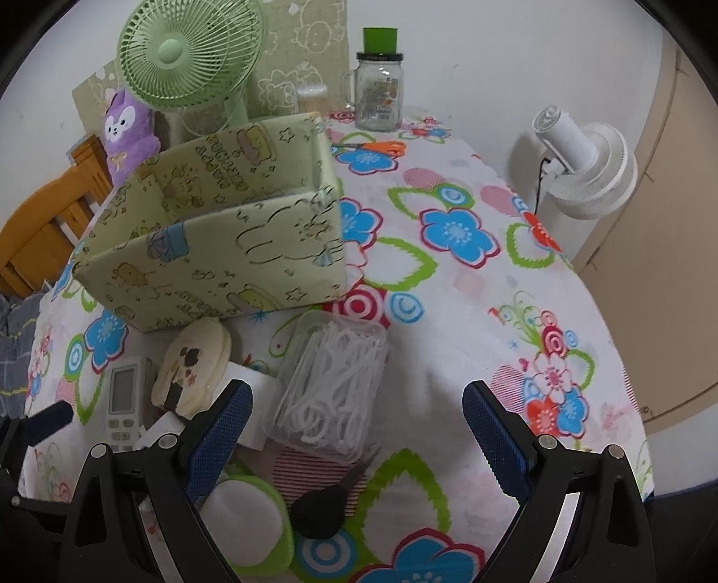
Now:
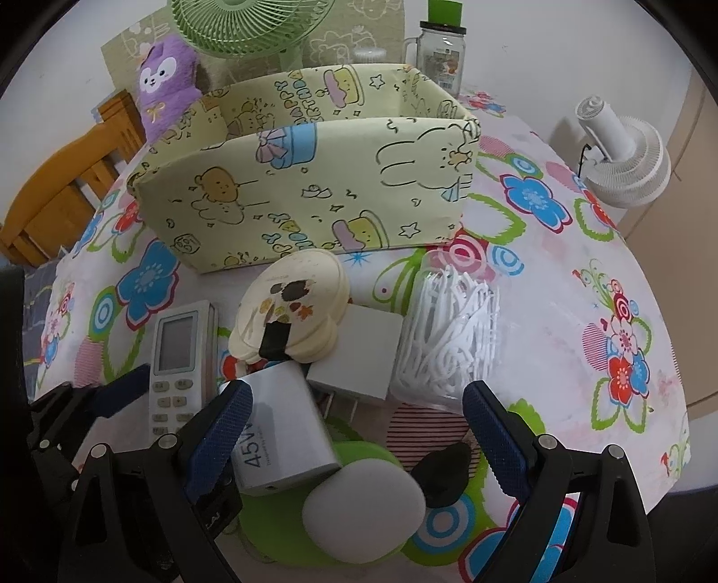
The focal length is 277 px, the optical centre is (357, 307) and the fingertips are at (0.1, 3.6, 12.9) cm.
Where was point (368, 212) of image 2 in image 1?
[250, 285]
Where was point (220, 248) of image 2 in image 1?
[150, 315]
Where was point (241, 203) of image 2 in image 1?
[152, 285]
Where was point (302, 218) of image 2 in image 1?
[201, 294]
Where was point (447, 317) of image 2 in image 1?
[318, 373]
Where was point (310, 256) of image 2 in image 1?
[206, 326]
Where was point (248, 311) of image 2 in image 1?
[165, 369]
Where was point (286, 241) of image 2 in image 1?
[196, 310]
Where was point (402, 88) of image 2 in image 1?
[312, 139]
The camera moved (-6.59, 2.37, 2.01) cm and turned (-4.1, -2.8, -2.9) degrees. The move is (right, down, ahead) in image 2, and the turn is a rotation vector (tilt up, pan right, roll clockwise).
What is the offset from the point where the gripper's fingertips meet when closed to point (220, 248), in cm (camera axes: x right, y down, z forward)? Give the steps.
In image 1: (150, 315)
Lens distortion: too large to triangulate
Depth ≈ 16.4 cm
Right of the camera ≈ -9.0 cm
Down from the camera ≈ -3.9 cm
Offset = (right, down, depth) - fingertips = (-9.0, -3.9, 16.4) - (0.1, 3.6, 12.9) = (-9.1, -7.5, 3.5) cm
Between the fingers? no
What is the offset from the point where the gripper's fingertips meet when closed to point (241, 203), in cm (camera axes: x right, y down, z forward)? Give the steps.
In image 1: (152, 285)
Lens distortion: too large to triangulate
Depth ≈ 13.2 cm
Right of the camera ≈ -6.2 cm
Down from the camera ≈ -5.6 cm
Offset = (right, down, depth) - fingertips = (-6.2, -5.6, 13.2) - (0.1, 3.6, 12.9) = (-6.3, -9.2, 0.3) cm
Between the fingers? no
